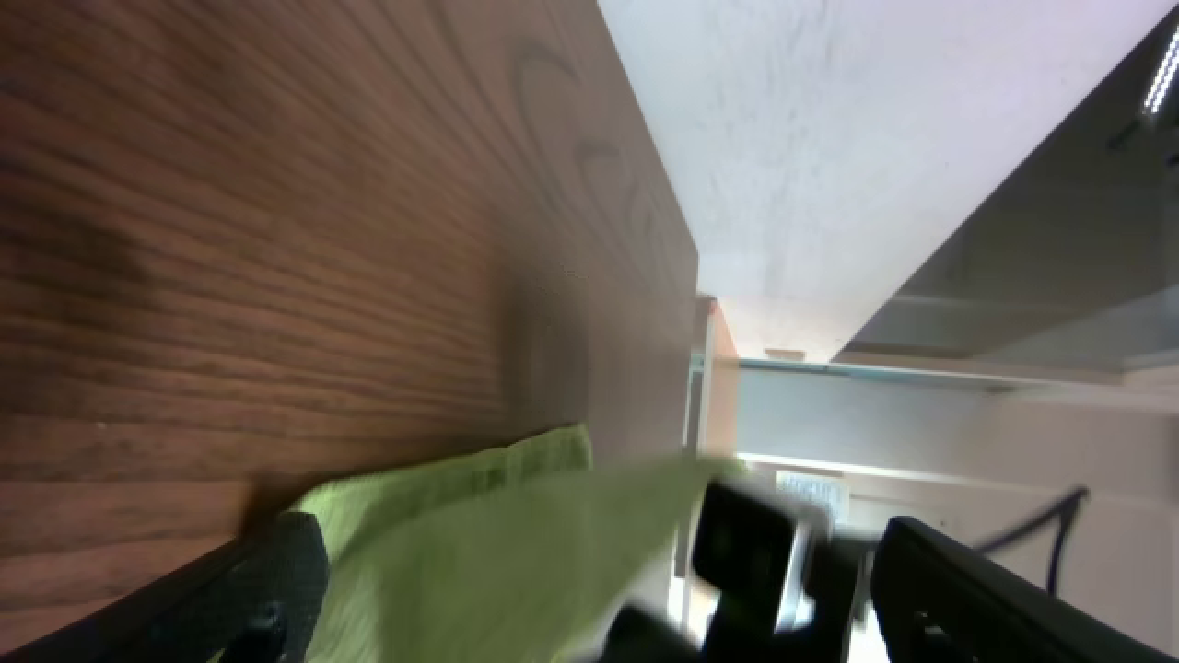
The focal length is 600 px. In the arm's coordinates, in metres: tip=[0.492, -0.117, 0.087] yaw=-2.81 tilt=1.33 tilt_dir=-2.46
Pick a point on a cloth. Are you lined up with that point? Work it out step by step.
Cloth: at (435, 522)
Going straight down, the gripper lands at: (127, 480)
Offset right in the image ≈ 0.102 m
Offset up in the image ≈ -0.052 m
Image right, in the arm's axes = (cos(yaw), sin(yaw)) = (cos(-2.81), sin(-2.81)) = (-0.946, -0.326)
Image up, in the arm's axes = (-sin(yaw), cos(yaw)) = (0.326, -0.946)
Move = offset right × image right + offset up × image up = 0.102 × (-0.946, -0.326) + (-0.052) × (0.326, -0.946) = (-0.113, 0.016) m
Goal = tip + move = (0.492, -0.117) + (-0.113, 0.016) = (0.379, -0.101) m
Distance to move = √((-0.113)² + 0.016²) = 0.114 m
Lined up (within 0.02 m)? 0.114 ≥ 0.02, so no
